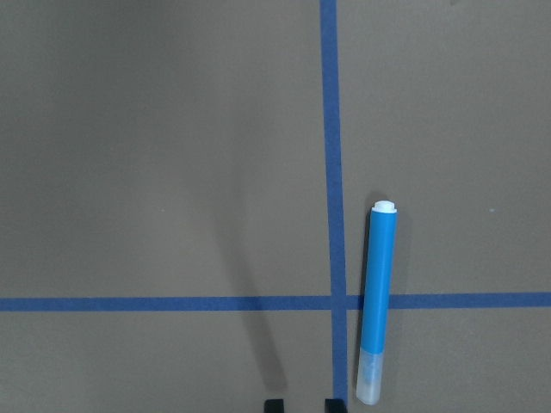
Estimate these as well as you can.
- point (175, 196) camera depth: 26.1 cm.
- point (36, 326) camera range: 28.2 cm.
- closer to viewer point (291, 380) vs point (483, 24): Point (483, 24).
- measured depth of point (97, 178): 26.3 cm.
